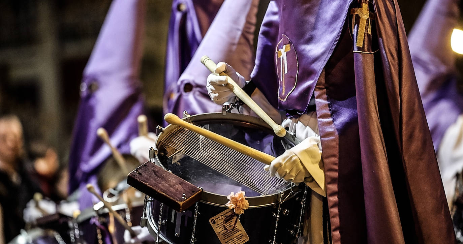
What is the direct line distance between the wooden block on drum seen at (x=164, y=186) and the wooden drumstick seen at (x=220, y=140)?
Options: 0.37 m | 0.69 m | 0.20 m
0.20 m

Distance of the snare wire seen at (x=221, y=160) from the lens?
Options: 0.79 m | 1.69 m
1.69 m

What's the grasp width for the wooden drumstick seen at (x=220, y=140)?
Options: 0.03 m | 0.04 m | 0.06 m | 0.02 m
0.02 m

